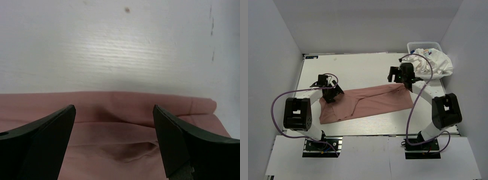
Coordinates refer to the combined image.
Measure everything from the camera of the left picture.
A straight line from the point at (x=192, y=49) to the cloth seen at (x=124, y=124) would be 13.4 cm long.
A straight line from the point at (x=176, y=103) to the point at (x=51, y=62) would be 18.2 cm long.
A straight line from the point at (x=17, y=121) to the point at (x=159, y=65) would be 22.2 cm long.
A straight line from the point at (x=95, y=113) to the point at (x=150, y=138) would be 8.1 cm long.
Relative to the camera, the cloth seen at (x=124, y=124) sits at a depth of 19.7 cm.
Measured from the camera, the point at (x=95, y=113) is 20.2 cm away.
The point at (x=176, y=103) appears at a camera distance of 20.0 cm.
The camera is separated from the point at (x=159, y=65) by 19.6 cm.
